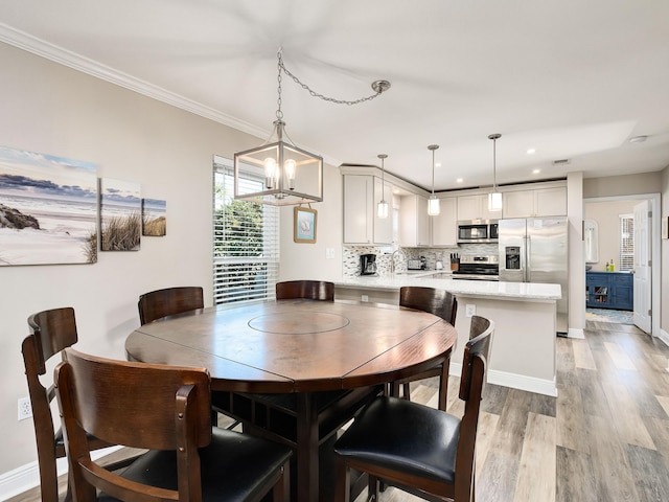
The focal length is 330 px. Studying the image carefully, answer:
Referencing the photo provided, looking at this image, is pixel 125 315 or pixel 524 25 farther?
pixel 125 315

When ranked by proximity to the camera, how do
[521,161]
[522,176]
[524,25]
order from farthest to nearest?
1. [522,176]
2. [521,161]
3. [524,25]

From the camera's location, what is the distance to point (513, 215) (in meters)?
5.40

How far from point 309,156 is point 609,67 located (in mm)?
1985

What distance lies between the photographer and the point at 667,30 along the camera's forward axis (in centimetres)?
172

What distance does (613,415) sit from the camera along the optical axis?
2.47 metres

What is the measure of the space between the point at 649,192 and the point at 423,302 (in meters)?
4.68

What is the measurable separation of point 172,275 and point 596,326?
6.18m

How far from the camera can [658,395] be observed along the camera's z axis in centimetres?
279

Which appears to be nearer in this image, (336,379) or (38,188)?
(336,379)

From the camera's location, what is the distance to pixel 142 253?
231cm

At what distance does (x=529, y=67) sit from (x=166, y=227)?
2.67m

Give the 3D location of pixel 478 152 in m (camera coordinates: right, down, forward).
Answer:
(1.65, -1.14, 3.82)

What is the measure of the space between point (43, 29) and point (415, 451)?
2607mm

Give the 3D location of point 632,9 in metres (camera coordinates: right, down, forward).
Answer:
(1.42, -1.14, 1.58)

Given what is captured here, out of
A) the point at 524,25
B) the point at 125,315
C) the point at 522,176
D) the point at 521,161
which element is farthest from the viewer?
the point at 522,176

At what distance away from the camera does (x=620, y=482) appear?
176cm

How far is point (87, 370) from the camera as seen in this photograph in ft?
2.45

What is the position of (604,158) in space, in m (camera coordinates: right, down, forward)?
(3.31, -1.13, 4.07)

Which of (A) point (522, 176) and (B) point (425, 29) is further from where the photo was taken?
(A) point (522, 176)

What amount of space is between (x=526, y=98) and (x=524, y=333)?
193 centimetres

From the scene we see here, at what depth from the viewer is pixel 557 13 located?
1.60 meters

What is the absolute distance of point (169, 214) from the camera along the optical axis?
248 centimetres
